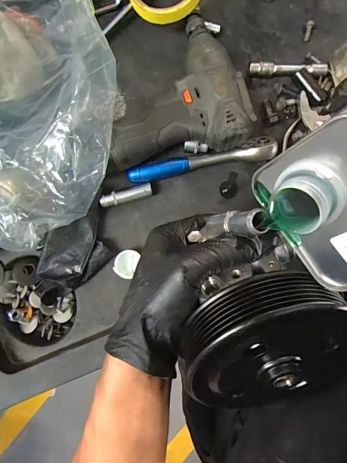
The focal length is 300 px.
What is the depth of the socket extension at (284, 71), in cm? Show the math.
Edges: (248, 69), (329, 69)
Actual size ~ 9.8 cm
Size in pixels = 329 - 248 = 81 px
Distance = focal length * actual size / size in pixels = 300 * 9.8 / 81 = 36.3 cm
